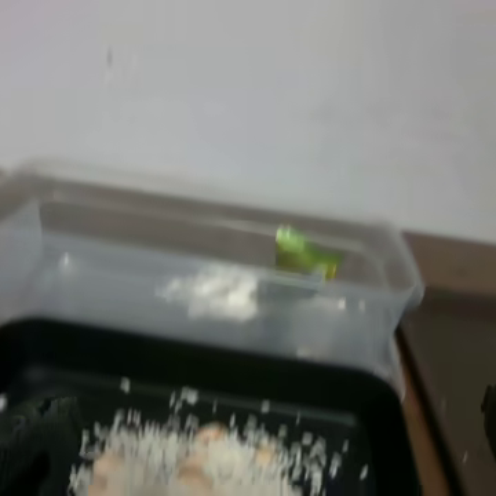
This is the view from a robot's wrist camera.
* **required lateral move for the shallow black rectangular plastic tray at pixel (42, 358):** left
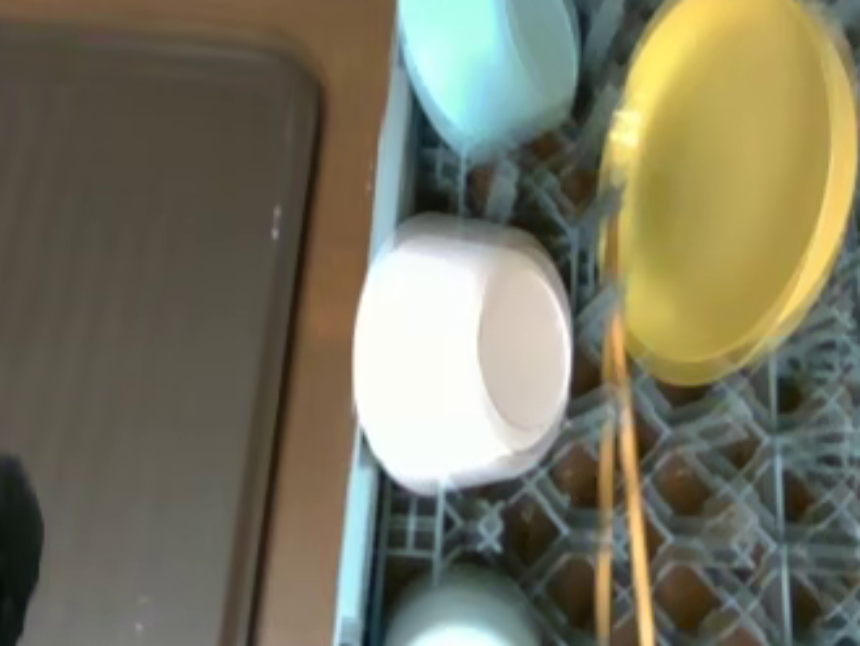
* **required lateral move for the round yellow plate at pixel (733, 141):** right
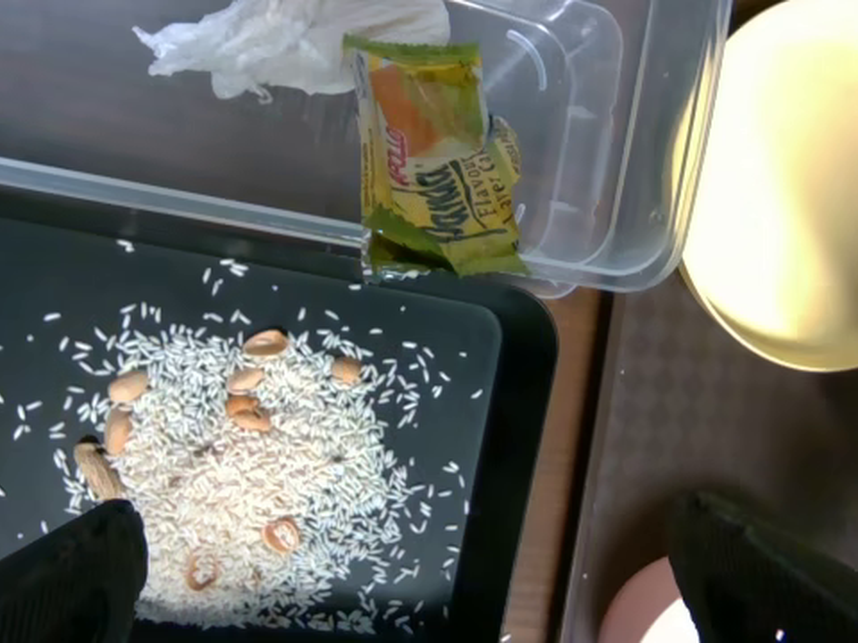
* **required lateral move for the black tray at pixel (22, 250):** left
